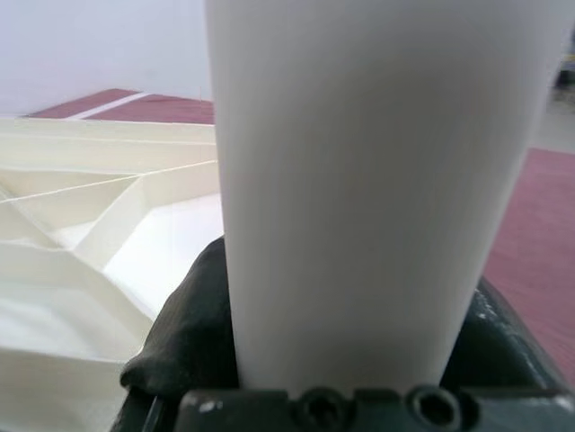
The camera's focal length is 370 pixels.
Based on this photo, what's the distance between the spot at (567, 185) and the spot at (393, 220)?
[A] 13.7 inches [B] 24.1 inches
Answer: [A] 13.7 inches
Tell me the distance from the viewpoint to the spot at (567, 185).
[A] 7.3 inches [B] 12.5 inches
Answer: [B] 12.5 inches
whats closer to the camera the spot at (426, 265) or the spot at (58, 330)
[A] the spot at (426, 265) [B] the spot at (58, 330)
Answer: [A] the spot at (426, 265)
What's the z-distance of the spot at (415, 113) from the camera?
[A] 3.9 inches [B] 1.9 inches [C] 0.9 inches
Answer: [B] 1.9 inches
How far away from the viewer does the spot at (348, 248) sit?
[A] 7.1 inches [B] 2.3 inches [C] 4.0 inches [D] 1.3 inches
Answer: [B] 2.3 inches
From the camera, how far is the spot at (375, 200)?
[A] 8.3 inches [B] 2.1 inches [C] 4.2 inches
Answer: [B] 2.1 inches
